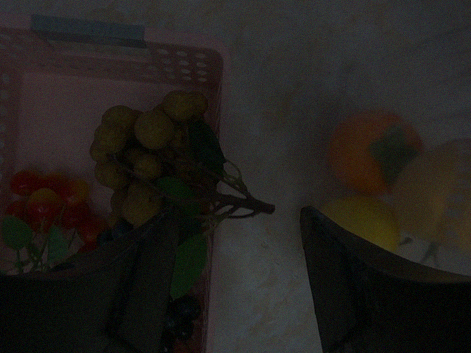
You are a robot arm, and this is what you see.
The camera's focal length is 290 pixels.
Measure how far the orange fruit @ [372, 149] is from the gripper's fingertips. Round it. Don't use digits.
Fifteen centimetres.
